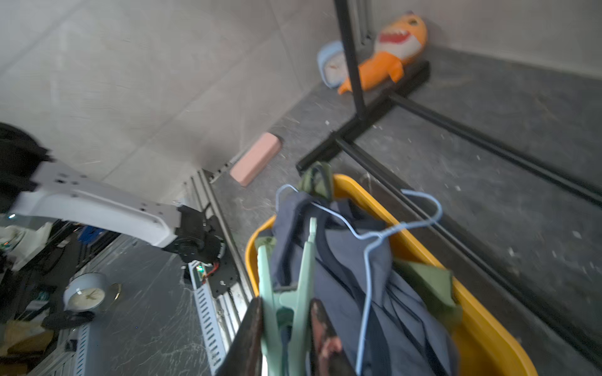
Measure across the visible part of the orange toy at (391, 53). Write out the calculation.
True size ≈ 9.3 cm
Opposite edges: (376, 42), (405, 64)
Apparent size = sqrt((405 - 376)^2 + (64 - 42)^2) = 36 px
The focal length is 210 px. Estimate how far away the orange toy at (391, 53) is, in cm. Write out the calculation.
Depth = focal length * true size / apparent size = 210 * 9.3 / 36 = 54.3 cm
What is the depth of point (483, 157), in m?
0.37
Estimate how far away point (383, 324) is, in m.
0.21
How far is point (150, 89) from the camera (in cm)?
54.2
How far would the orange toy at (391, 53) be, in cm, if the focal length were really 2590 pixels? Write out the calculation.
Depth = focal length * true size / apparent size = 2590 * 9.3 / 36 = 669.1 cm
